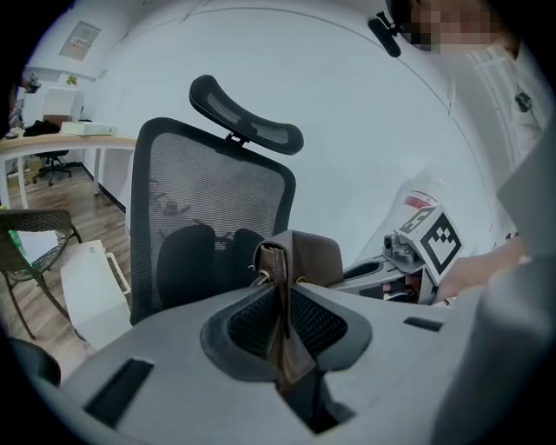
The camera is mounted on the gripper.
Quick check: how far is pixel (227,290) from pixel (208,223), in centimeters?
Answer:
approximately 18.8 cm
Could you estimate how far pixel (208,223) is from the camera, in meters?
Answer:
approximately 0.302 m
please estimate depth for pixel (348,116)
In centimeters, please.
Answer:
approximately 56.0 cm
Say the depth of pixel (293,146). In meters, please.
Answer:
approximately 0.386 m
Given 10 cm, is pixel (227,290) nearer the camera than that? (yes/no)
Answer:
no
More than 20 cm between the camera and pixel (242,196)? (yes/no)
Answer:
yes
